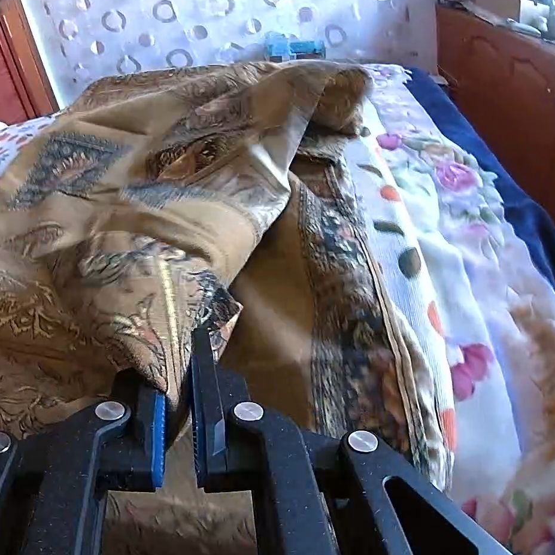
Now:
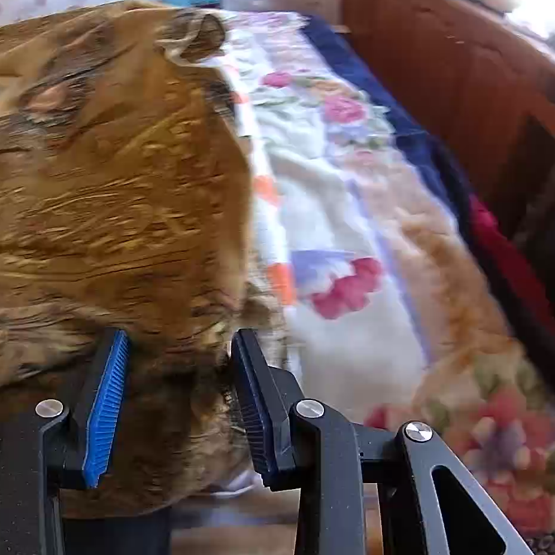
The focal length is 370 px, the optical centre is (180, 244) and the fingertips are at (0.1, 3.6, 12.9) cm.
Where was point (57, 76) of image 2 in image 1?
[187, 140]
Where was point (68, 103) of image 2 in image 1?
[200, 174]
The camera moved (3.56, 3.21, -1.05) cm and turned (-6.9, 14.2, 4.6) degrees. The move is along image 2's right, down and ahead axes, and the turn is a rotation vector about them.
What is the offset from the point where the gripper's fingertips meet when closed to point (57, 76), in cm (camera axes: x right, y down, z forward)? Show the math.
Same point in image 1: (187, 140)
Lens distortion: too large to triangulate
Estimated depth ≈ 28.3 cm
Right of the camera ≈ -10.7 cm
Down from the camera ≈ -14.5 cm
From the fingertips = (right, down, depth) − fingertips = (-10.7, -14.5, 28.3) − (0.1, 3.6, 12.9) = (-10.8, -18.1, 15.4) cm
Would the fingertips close on that exact spot? no
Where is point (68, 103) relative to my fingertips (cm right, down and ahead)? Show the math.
Same point in image 1: (200, 174)
Lens distortion: too large to triangulate
Estimated depth ≈ 24.5 cm
Right of the camera ≈ -8.1 cm
Down from the camera ≈ -10.2 cm
From the fingertips = (right, down, depth) − fingertips = (-8.1, -10.2, 24.5) − (0.1, 3.6, 12.9) = (-8.2, -13.8, 11.6) cm
Would the fingertips close on that exact spot? no
